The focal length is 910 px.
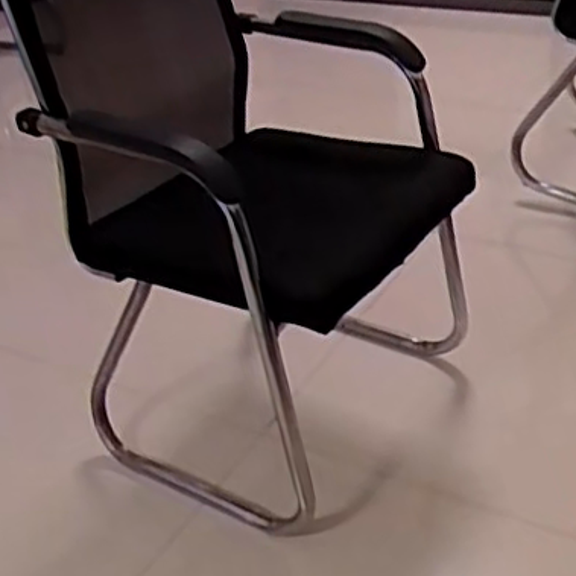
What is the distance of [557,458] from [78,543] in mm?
1317

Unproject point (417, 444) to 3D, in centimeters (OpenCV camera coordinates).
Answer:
(25.0, 30.2, 175.2)

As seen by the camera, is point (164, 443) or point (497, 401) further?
point (497, 401)

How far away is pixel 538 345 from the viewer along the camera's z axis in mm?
2239

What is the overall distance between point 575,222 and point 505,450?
631mm

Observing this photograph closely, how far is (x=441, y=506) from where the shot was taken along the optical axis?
153.9 centimetres

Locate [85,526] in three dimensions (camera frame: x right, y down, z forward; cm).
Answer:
(-33.4, 39.5, 152.3)

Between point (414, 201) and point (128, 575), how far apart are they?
73.7 centimetres

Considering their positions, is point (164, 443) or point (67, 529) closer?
point (67, 529)

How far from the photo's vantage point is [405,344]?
1.86 m

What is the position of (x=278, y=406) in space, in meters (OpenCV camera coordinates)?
(-0.013, 0.179, 1.379)

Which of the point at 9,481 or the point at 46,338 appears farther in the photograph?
the point at 46,338

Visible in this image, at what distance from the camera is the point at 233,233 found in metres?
1.16

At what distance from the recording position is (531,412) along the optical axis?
2.31 m

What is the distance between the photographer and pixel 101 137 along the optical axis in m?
1.23

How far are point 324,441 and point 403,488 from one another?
9.38 inches

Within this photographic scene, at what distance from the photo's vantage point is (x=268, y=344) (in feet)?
4.22

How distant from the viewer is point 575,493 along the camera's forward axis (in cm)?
232.7

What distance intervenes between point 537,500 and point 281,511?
3.286 ft

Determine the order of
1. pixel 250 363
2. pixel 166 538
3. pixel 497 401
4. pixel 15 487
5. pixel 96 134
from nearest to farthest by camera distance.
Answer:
pixel 96 134 < pixel 166 538 < pixel 15 487 < pixel 250 363 < pixel 497 401

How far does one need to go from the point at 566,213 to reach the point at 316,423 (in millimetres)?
1066

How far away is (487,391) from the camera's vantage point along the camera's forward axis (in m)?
2.30

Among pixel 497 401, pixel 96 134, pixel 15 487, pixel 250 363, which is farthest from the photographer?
pixel 497 401
